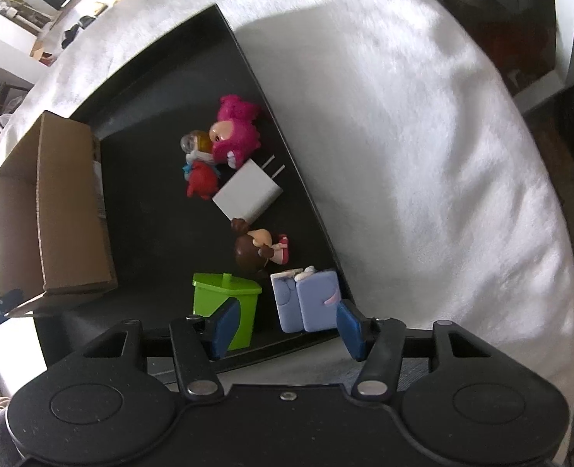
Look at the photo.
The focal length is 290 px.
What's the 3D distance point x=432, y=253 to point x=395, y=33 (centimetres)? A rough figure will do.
20 cm.
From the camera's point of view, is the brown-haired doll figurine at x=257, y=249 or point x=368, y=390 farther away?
The brown-haired doll figurine at x=257, y=249.
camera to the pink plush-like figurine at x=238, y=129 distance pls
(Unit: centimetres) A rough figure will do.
21 cm.
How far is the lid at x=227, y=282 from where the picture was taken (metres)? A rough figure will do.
0.20 m.
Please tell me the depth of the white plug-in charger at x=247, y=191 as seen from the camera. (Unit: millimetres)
216 mm.
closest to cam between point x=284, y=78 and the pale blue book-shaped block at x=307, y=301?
The pale blue book-shaped block at x=307, y=301.
